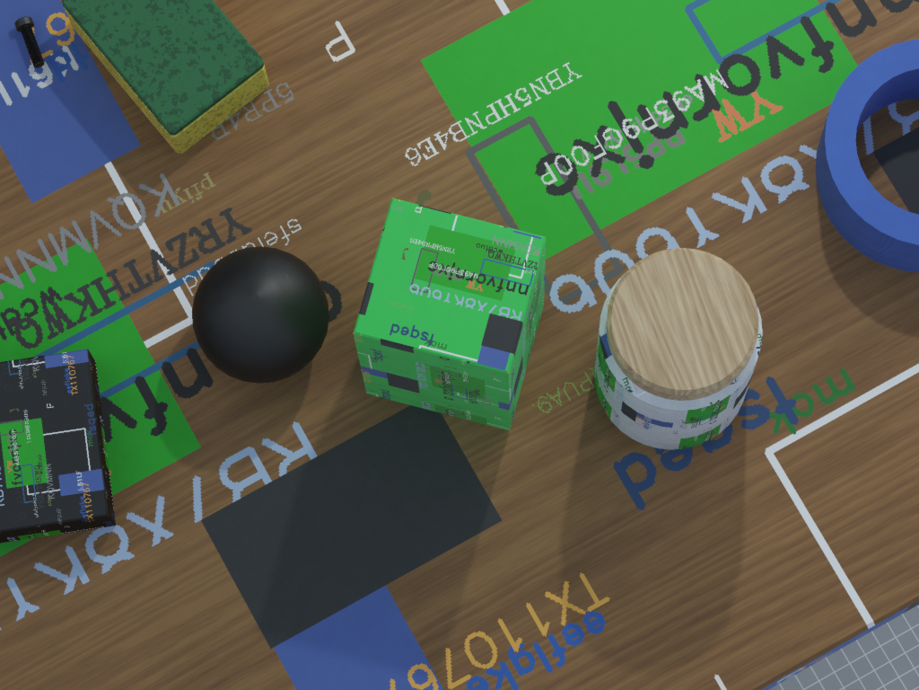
Prompt: From the camera, how far is the bolt located at (30, 39) (centimeters)? No need to be exact. Digits only.
Response: 150

Prompt: The ball located at (260, 314) — depth (centimeters)? No need to be exact. Digits only.
Response: 140

Prompt: How far apart are the sponge located at (173, 61) and the box located at (450, 314) in real space, point to point (centimeters)? No need to be exact. Digits only.
Response: 22

Prompt: Would you say the box located at (450, 314) sits under 55 centimetres away from the camera? Answer yes or no.
Response: no

